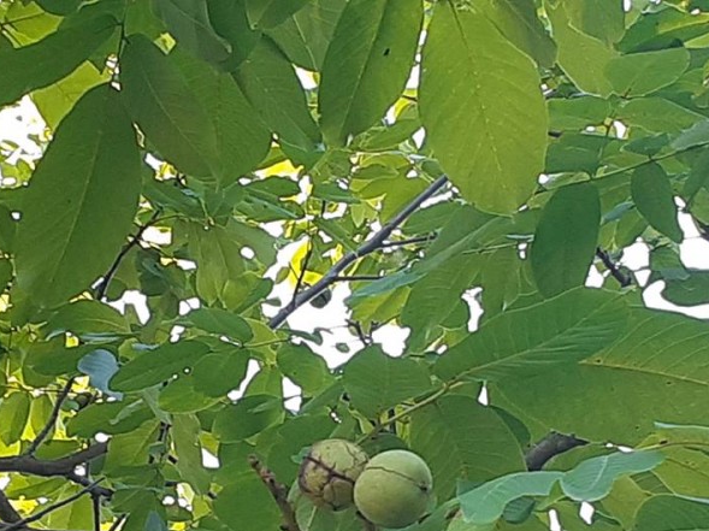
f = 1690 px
Estimate the true distance between the green walnut fruit at (394, 489) and the pair of green walnuts at (367, 482). Use mm. 19 millimetres
What depth would a depth sensor at the camera report for the green walnut fruit at (394, 489)? Use mm. 972 millimetres
What is the distance between the camera and the spot at (421, 57)? Use mm. 1028 millimetres
Report the point-to-point distance between the spot at (319, 512) and the spot at (25, 22). Use mm. 483 millimetres
Which of these two is further from the camera: the spot at (319, 512), the spot at (25, 22)? the spot at (25, 22)
What is the depth value of the spot at (154, 98)? Use mm. 1019 millimetres
Checking: how far is the spot at (154, 98) from the spot at (421, 57)? Use mm. 165 millimetres
What is the depth value of the pair of green walnuts at (367, 482)? Use mm. 983 millimetres
